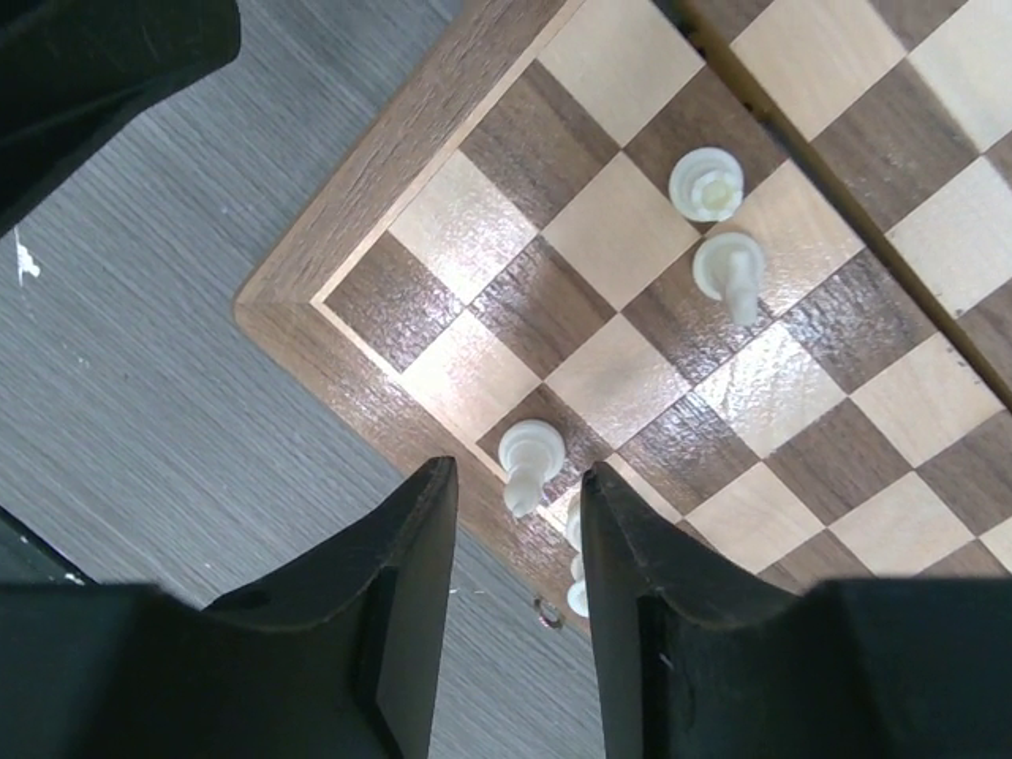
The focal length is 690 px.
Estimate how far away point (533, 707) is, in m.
0.28
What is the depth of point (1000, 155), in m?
0.16
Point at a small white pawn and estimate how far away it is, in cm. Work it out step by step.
Pixel: (533, 443)
Endpoints: (504, 496), (549, 424)
Span in pixels = sqrt((549 - 504)^2 + (496 - 424)^2) = 85 px
Real span: about 2.5 cm
Depth = focal length * real span / span in pixels = 690 * 2.5 / 85 = 20.3 cm
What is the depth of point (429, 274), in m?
0.19
